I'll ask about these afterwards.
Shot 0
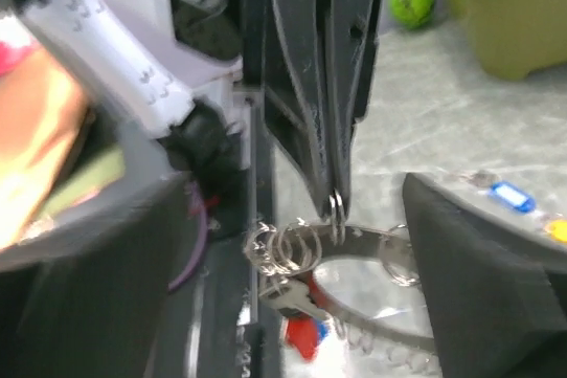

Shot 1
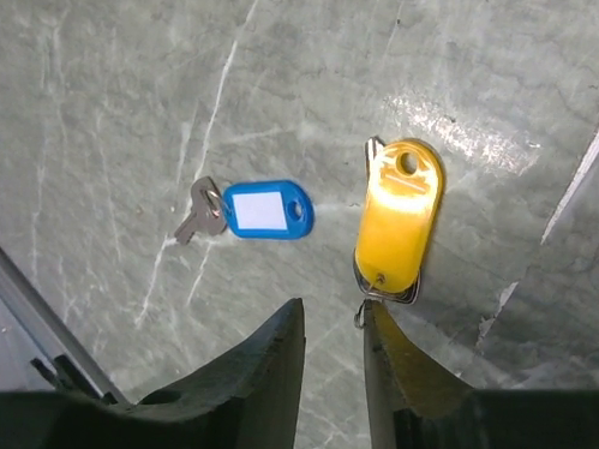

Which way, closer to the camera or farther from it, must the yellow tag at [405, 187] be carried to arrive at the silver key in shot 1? farther
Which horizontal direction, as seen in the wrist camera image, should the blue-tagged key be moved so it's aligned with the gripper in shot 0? left
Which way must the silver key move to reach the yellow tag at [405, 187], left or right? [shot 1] right
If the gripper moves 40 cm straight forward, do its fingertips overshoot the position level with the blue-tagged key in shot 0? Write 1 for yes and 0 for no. 1
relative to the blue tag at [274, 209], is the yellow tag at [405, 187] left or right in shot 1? right
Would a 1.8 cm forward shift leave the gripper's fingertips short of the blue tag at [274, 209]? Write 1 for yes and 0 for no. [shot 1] 1
